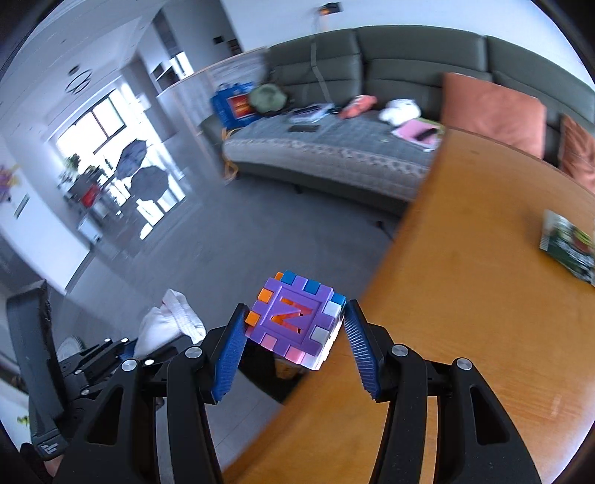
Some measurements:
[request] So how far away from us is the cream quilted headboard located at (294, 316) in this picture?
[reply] I don't see a cream quilted headboard.
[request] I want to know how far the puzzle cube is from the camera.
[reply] The estimated depth of the puzzle cube from the camera is 0.3 feet.
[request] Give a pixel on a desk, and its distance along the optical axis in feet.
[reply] (464, 298), 0.6 feet
